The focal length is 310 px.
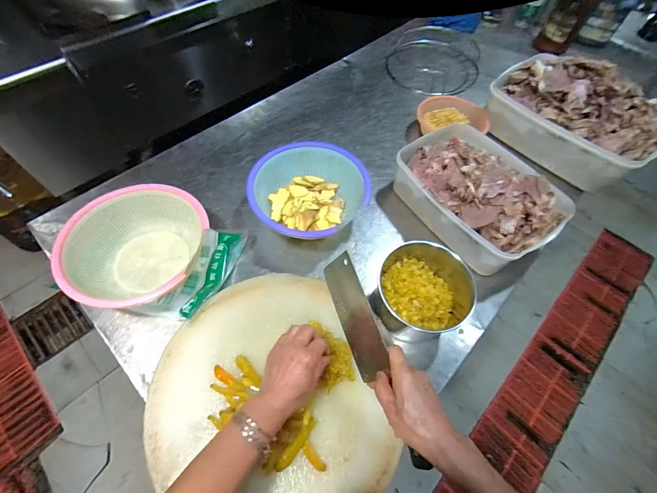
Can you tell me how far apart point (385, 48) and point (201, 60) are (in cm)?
80.7

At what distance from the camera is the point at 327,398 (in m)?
0.483

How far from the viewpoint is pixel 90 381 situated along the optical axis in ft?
3.960

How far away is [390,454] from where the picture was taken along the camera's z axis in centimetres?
45.3

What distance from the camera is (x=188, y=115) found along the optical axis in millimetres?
1458

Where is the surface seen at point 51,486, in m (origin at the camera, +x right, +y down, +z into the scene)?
(-0.928, 0.804, 1.054)

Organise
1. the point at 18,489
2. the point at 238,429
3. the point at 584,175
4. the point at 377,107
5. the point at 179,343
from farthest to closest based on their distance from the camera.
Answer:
1. the point at 18,489
2. the point at 377,107
3. the point at 584,175
4. the point at 179,343
5. the point at 238,429

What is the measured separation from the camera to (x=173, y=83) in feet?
4.380

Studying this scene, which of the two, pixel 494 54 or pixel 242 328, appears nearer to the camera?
pixel 242 328

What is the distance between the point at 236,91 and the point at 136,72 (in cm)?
44.1

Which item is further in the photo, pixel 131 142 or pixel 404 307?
pixel 131 142

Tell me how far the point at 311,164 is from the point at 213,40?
3.355 feet

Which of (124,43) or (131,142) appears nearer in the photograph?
(124,43)

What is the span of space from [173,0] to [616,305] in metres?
2.301

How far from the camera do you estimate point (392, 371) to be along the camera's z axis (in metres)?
0.373

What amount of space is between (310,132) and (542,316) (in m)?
1.341

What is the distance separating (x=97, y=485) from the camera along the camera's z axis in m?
1.058

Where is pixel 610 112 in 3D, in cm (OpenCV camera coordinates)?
(61.3, -29.2, 68.4)

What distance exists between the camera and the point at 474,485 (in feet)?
0.977

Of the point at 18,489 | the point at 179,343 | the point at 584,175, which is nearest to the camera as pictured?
the point at 179,343

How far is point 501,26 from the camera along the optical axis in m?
1.221

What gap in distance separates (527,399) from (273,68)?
1.825 m

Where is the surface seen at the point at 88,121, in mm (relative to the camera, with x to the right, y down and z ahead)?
(-871, -453, 1140)
